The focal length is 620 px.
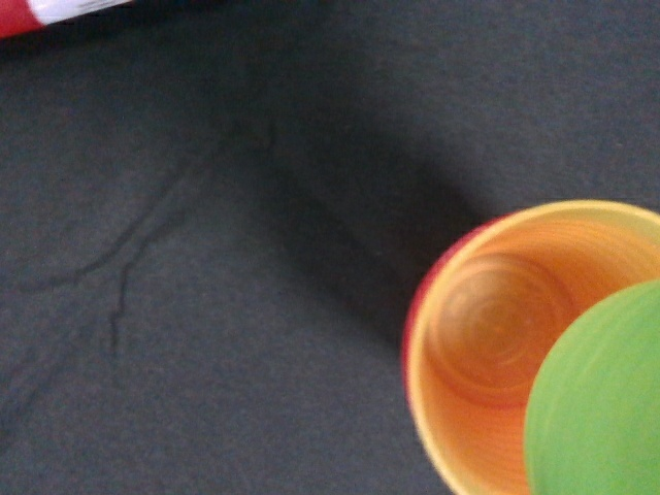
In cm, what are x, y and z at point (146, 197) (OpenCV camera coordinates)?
(-7.1, -2.0, 24.3)

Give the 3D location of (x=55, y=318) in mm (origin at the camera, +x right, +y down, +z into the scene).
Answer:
(-106, 27, 244)

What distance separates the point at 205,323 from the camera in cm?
24.2

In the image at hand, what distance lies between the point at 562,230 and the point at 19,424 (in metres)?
0.210

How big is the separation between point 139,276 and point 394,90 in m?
0.121

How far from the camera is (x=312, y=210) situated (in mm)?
240

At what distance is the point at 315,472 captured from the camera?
0.240m

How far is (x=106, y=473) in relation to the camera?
0.797ft

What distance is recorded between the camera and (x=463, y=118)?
23.9cm

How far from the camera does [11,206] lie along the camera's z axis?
0.801 ft

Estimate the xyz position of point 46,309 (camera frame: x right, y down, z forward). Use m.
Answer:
(-0.110, 0.024, 0.244)

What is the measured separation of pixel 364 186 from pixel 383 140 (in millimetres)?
19

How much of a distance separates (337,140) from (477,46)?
6.3 cm

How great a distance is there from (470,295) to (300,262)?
2.56 inches

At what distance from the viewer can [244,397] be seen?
0.241m

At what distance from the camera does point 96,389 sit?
243 mm

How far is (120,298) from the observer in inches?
9.56

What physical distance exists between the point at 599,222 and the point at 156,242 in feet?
0.526
